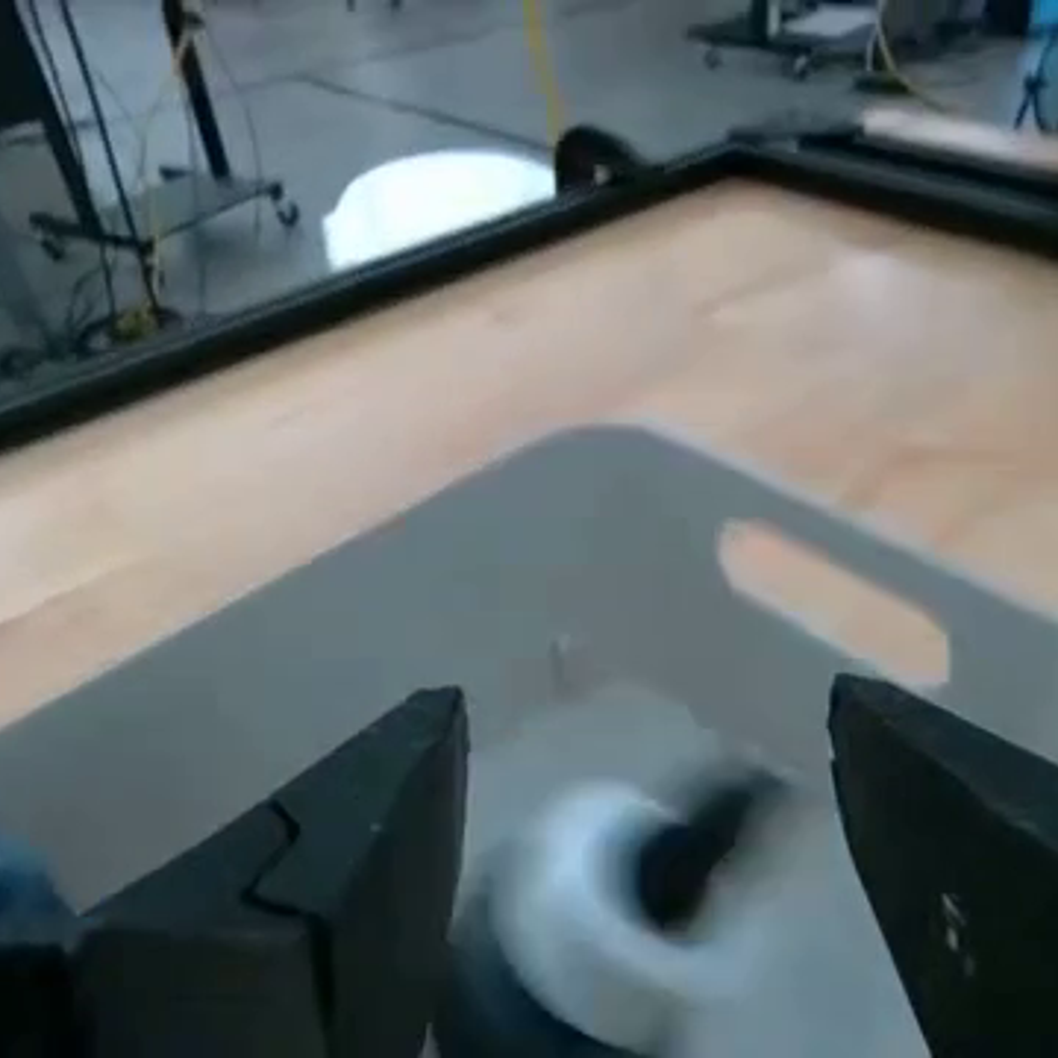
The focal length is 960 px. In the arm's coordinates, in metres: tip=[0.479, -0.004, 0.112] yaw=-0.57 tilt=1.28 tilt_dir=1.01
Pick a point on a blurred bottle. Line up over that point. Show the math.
Blurred bottle: pixel (606, 865)
Going straight down, the gripper lands at: (623, 1005)
Gap right in the image ≈ -0.001 m
Gap up in the image ≈ 0.020 m
Image right, in the arm's axes = (cos(yaw), sin(yaw)) = (cos(-0.57), sin(-0.57)) = (0.842, -0.540)
Image up, in the arm's axes = (-sin(yaw), cos(yaw)) = (0.540, 0.842)
Move = gap right · image right + gap up · image up = -0.001 · (0.842, -0.540) + 0.020 · (0.540, 0.842) = (0.010, 0.017) m
Goal = tip + move = (0.479, -0.004) + (0.010, 0.017) = (0.489, 0.013) m
Length of the move = √(0.010² + 0.017²) = 0.01972 m
Lined up before the move (within 0.02 m)? 0.01972 < 0.02, so yes
